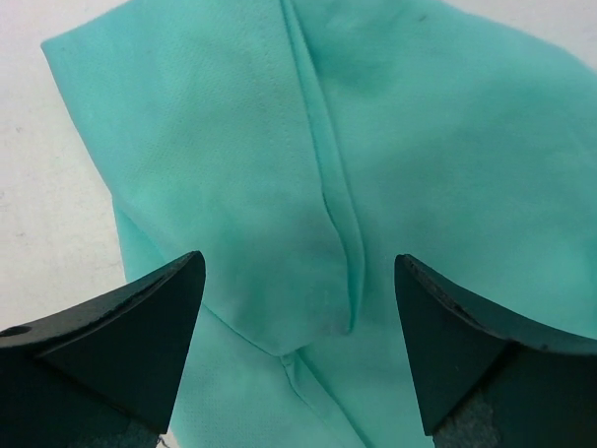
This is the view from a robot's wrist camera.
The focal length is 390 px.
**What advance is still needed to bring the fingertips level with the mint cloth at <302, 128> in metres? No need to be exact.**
approximately 0.05 metres

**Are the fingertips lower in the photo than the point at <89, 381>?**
no

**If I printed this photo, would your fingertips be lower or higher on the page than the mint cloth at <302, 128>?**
lower

